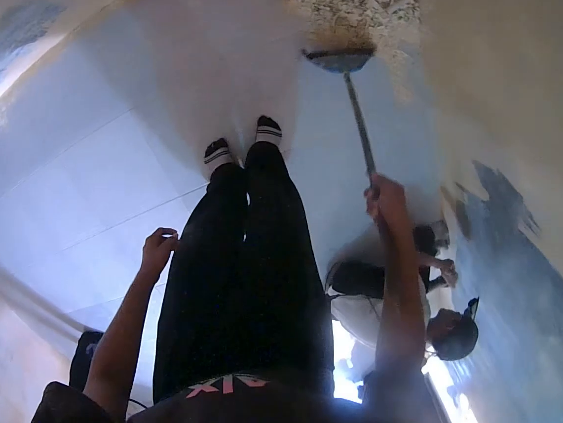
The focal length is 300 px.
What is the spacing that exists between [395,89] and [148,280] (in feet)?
3.803

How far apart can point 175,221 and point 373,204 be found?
0.960 m

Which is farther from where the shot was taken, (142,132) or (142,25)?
(142,132)

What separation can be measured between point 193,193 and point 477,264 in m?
1.357

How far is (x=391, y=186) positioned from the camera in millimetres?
523

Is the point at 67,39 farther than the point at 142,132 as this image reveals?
No

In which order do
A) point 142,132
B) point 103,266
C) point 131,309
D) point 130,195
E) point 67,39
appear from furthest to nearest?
point 103,266, point 130,195, point 142,132, point 67,39, point 131,309

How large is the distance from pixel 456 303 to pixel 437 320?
0.656 metres

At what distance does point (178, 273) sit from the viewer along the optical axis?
730 millimetres

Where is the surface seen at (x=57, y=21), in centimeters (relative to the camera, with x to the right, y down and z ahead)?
(-69.1, -57.7, 60.1)

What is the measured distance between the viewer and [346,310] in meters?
1.437

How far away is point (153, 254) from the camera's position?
59.7cm

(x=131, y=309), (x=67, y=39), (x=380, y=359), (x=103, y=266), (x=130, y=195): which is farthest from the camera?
(x=103, y=266)

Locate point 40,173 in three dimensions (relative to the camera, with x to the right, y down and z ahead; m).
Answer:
(-1.181, -0.159, 1.132)

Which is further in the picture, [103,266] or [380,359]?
[103,266]

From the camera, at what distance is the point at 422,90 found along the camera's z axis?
1.097 metres

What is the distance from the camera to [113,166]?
1137 mm

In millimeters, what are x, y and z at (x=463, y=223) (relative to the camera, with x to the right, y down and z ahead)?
(882, 75, 1277)

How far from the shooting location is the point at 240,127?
1104 millimetres

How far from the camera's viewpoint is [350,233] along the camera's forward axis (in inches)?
58.14

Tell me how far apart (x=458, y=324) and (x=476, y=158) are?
72.3 centimetres

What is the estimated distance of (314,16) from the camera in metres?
0.870

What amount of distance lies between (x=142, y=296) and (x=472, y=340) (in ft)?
3.988
